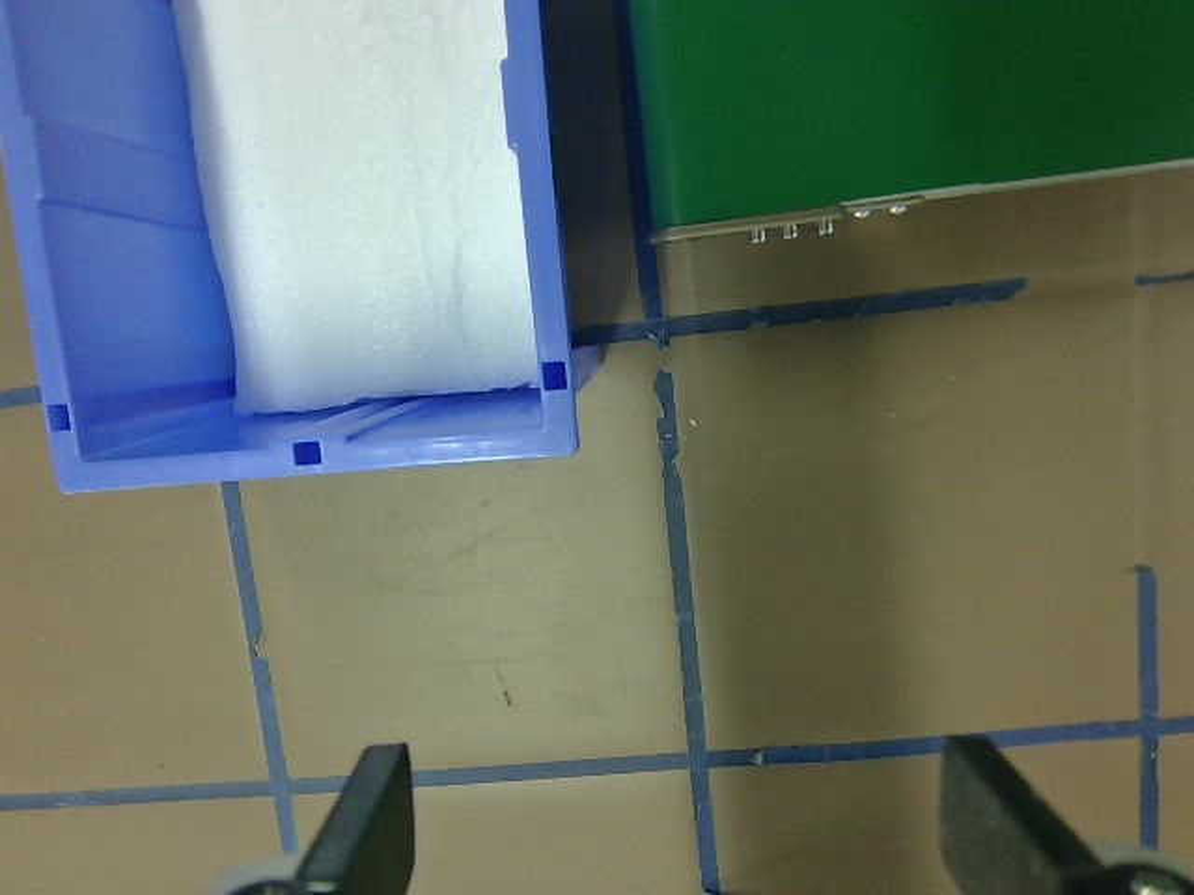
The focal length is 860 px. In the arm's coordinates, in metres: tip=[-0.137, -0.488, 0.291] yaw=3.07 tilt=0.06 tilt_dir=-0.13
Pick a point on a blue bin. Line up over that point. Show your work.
Blue bin: pixel (118, 265)
Spot straight below the gripper: (662, 496)
Offset right in the image ≈ -0.224 m
Offset up in the image ≈ 0.117 m
Image right, in the arm's axes = (cos(yaw), sin(yaw)) = (cos(3.07), sin(3.07)) = (-0.997, 0.072)
Image up, in the arm's axes = (-sin(yaw), cos(yaw)) = (-0.072, -0.997)
Move = offset right · image right + offset up · image up = -0.224 · (-0.997, 0.072) + 0.117 · (-0.072, -0.997) = (0.215, -0.133) m
New position = tip + move = (-0.137, -0.488) + (0.215, -0.133) = (0.078, -0.621) m
Distance to move = √(0.215² + (-0.133)²) = 0.253 m
Lined up already (within 0.02 m)? 0.253 ≥ 0.02, so no
